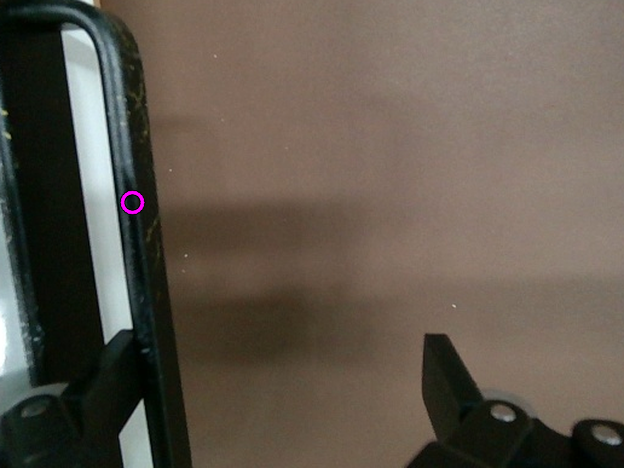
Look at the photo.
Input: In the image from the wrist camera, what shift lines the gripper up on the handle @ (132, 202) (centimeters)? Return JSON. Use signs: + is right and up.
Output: {"right_cm": -3.9, "up_cm": 6.0}
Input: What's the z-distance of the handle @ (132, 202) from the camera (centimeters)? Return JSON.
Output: {"result_cm": 12.7}
